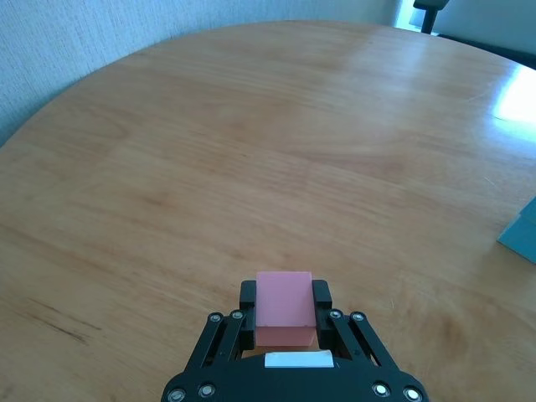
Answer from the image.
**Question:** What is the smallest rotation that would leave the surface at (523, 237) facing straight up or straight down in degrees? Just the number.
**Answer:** 89

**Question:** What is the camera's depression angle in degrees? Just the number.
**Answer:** 49

